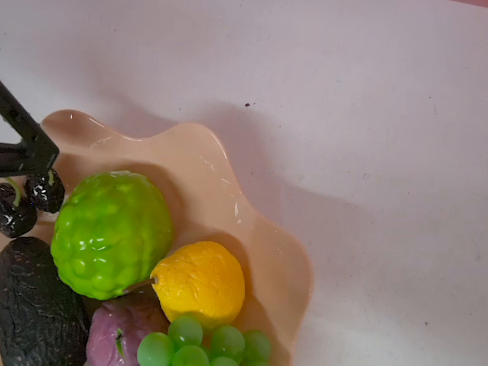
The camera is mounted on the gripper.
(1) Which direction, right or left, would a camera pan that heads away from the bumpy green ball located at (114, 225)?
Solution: right
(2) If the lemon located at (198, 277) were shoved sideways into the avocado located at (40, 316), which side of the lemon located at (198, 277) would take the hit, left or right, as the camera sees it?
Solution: left
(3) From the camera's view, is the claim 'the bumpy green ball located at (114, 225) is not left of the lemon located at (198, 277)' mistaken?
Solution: yes
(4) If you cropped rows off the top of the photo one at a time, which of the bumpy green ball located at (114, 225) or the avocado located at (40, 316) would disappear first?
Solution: the bumpy green ball
